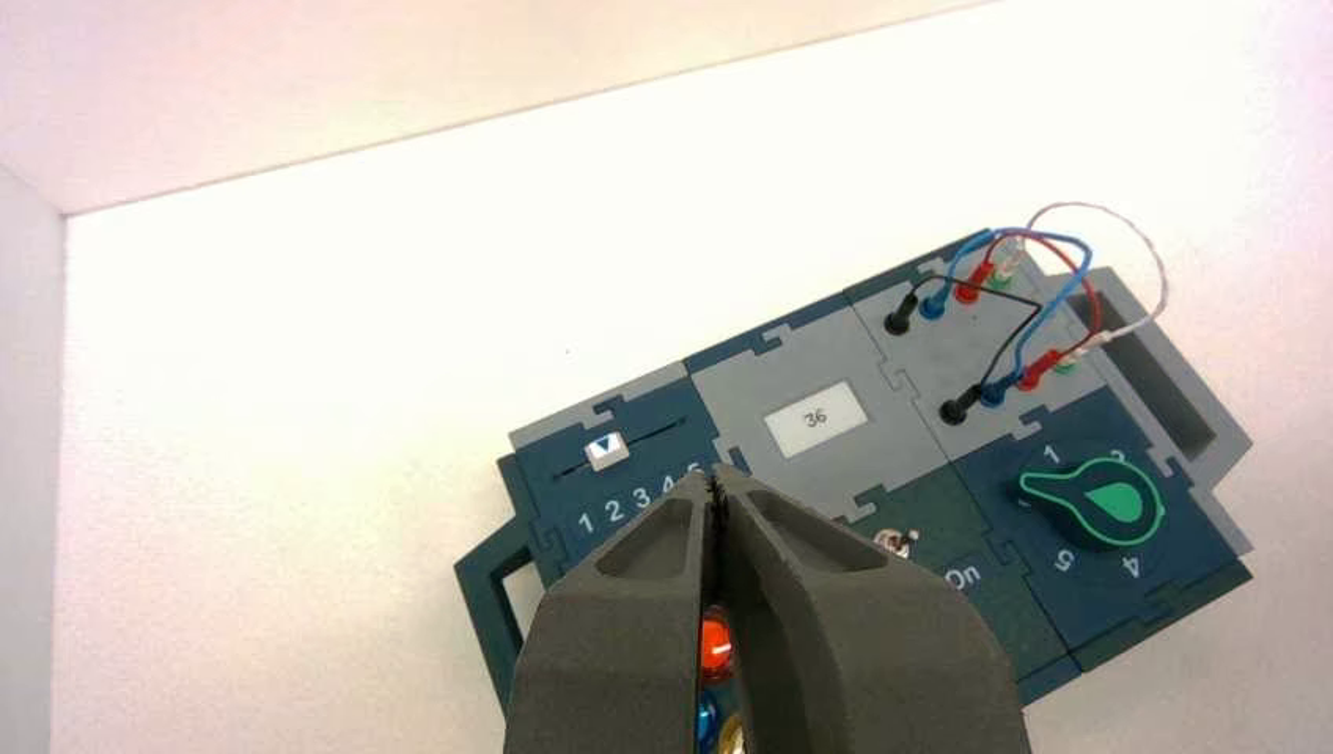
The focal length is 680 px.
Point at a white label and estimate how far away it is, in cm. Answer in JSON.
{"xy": [815, 418], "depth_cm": 35.5}
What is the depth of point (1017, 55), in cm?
55.6
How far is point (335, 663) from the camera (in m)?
0.396
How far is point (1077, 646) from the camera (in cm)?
31.1
